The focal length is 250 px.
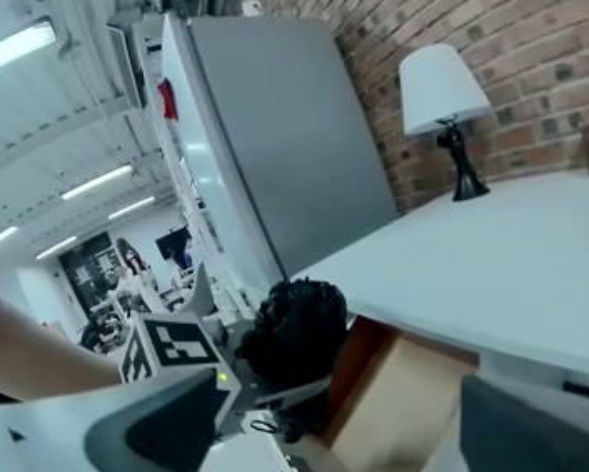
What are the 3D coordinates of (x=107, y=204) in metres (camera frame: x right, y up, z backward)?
(-3.860, 0.673, -4.706)

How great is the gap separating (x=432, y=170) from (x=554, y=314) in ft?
2.39

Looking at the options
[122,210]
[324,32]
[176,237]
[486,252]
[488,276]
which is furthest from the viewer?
[176,237]

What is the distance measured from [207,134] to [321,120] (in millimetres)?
349

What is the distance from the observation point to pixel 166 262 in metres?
5.31

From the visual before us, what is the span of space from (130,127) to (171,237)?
266.9 centimetres

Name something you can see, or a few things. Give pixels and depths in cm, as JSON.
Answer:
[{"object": "open drawer", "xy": [401, 412], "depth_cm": 35.9}]

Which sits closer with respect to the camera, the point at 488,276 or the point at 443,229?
the point at 488,276

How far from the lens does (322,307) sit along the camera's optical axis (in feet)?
0.72

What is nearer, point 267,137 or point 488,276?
point 488,276

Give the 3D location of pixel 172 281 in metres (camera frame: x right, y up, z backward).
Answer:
(-2.685, -0.957, -5.312)

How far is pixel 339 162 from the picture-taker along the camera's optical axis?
2.537 feet

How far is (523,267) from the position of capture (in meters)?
0.20

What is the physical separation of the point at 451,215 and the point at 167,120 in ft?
3.93

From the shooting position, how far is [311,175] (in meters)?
0.73

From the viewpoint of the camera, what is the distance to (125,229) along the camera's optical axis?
5024mm

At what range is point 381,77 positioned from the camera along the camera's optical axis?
769 mm

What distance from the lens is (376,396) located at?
1.381 ft
